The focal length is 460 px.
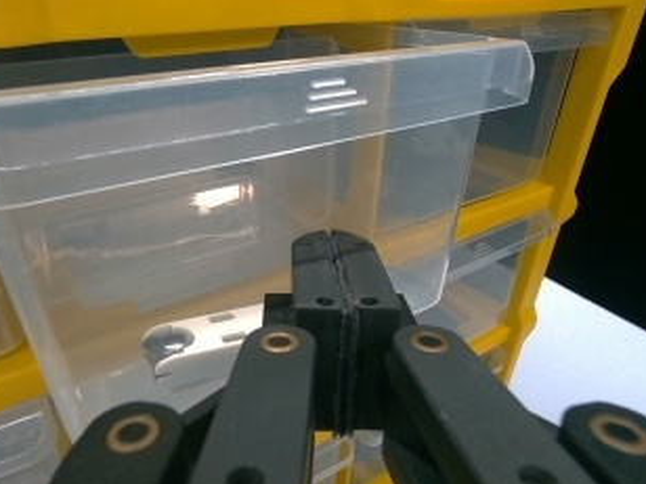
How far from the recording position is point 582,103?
0.749 ft

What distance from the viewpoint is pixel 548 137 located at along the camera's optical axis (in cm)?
24.0

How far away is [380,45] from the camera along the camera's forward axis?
5.74 inches

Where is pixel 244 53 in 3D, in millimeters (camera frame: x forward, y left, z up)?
(126, 22, 53)

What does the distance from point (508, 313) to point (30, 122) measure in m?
0.285

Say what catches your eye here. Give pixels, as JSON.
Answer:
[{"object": "clear drawer", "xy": [223, 191]}]

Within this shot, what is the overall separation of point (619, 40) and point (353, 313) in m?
0.206

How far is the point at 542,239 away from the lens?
25.3 centimetres

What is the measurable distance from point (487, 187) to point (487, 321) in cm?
9.5

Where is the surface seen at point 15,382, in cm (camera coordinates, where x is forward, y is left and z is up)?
(12.1, 8.7, -4.0)

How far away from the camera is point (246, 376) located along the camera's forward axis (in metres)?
0.066

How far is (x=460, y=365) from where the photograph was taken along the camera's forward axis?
71 millimetres

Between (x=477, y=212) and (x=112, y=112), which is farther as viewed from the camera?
(x=477, y=212)

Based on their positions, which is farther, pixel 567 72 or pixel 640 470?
pixel 567 72

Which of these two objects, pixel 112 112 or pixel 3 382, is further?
pixel 3 382

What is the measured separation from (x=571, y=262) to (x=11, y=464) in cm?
73.3

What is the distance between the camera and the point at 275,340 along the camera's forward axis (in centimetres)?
7.6

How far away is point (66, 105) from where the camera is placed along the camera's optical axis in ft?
0.204
